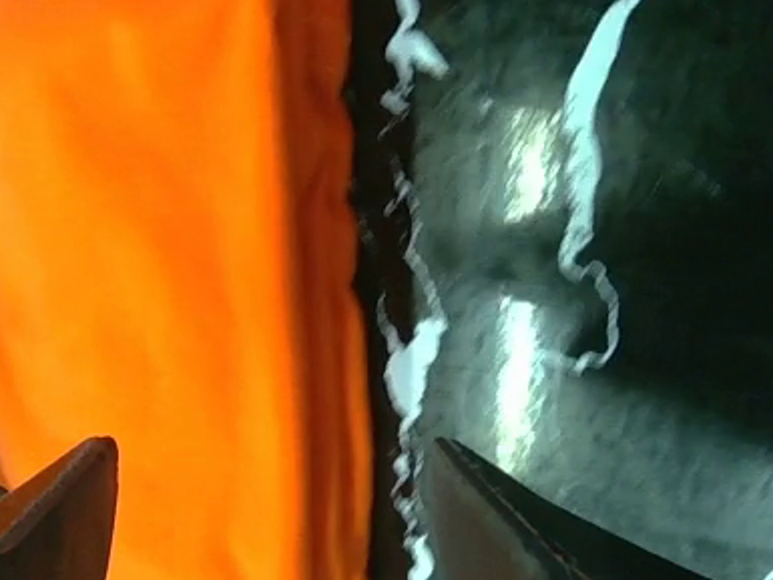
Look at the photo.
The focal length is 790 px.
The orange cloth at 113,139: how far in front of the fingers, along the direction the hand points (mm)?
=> 66 mm
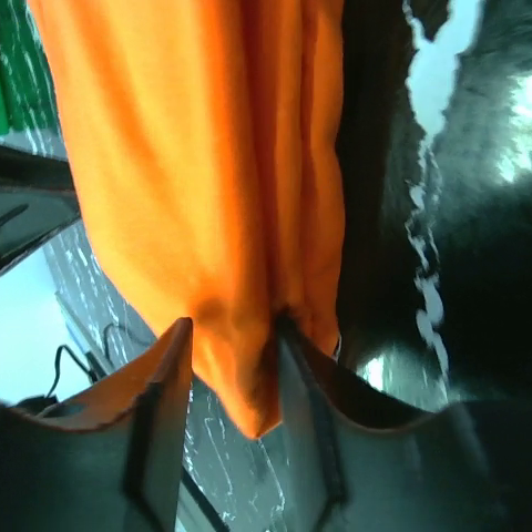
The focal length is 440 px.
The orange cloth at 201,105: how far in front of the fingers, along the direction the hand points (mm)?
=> 15 mm
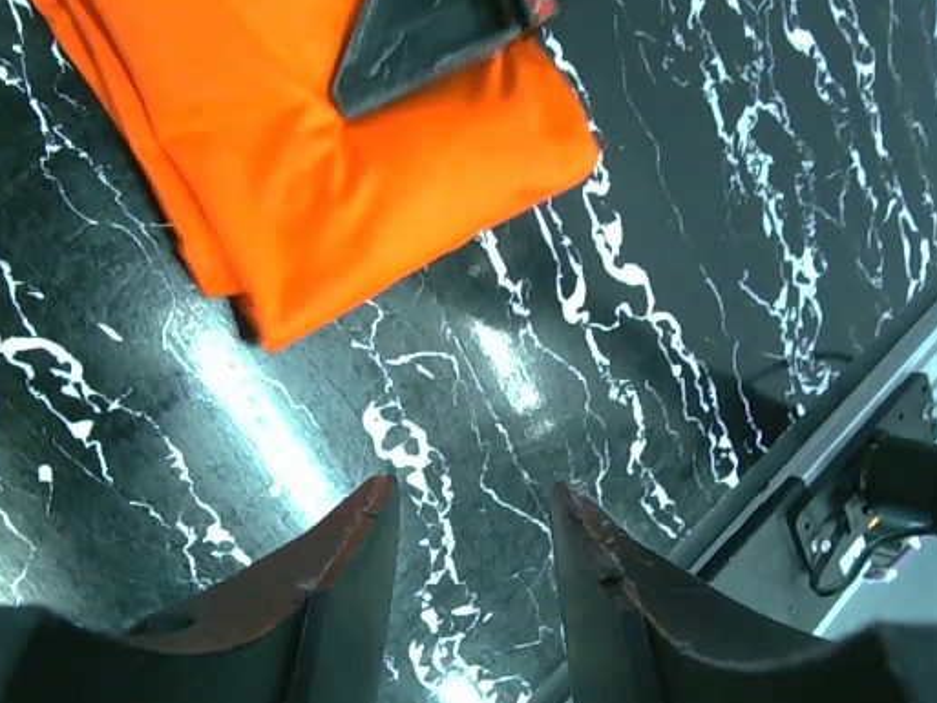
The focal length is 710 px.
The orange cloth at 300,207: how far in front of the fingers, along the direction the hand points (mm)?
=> 163 mm
